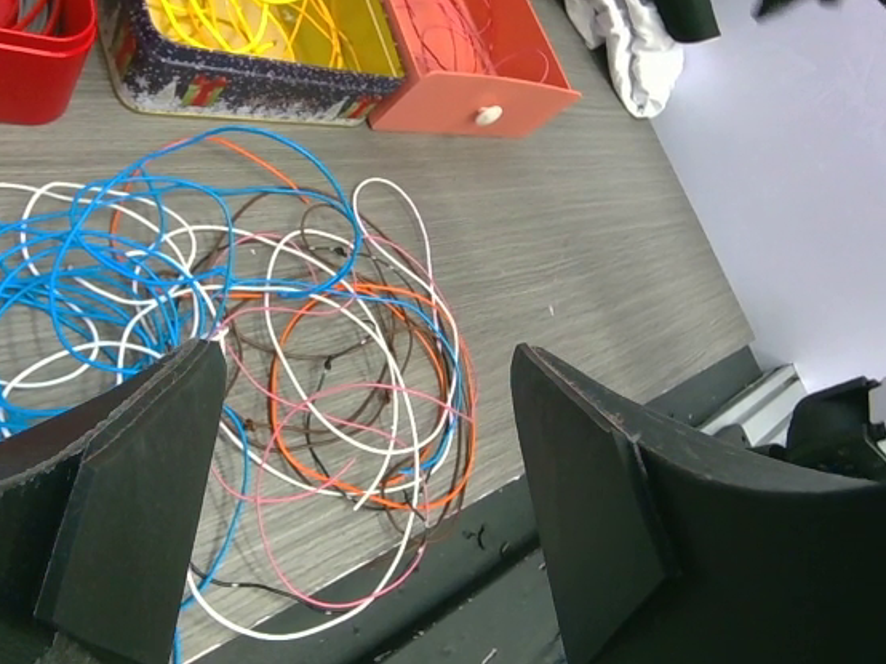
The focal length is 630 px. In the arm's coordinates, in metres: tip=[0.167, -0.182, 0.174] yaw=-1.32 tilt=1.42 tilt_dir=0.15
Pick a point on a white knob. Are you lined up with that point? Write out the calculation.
White knob: pixel (486, 114)
Where the gripper would land if lowered straight down: (146, 483)
Gap right in the image ≈ 0.189 m
Gap up in the image ≈ 0.283 m
Image right, in the arm's axes = (cos(yaw), sin(yaw)) = (cos(-1.32), sin(-1.32)) = (0.248, -0.969)
Image up, in the arm's axes = (-sin(yaw), cos(yaw)) = (0.969, 0.248)
Move = gap right * image right + gap up * image up = 0.189 * (0.248, -0.969) + 0.283 * (0.969, 0.248) = (0.321, -0.113) m
New position = tip + move = (0.167, -0.182) + (0.321, -0.113) = (0.488, -0.295) m
Length of the move = sqrt(0.321^2 + (-0.113)^2) = 0.340 m
Lined up (within 0.02 m)? 0.340 >= 0.02, so no
